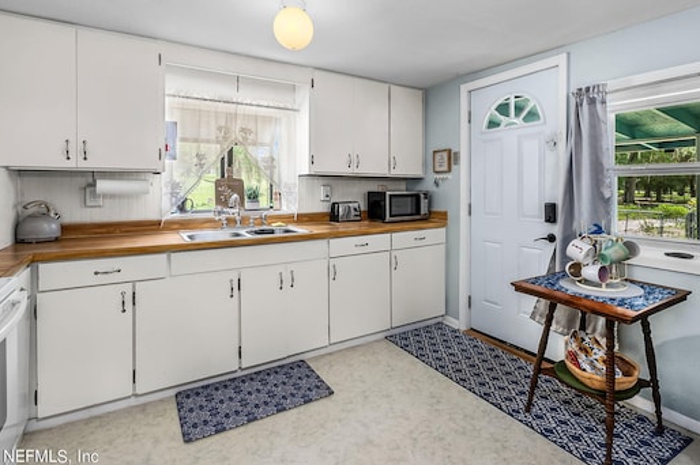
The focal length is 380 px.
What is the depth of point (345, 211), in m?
3.532
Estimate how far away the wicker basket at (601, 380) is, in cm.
198.7
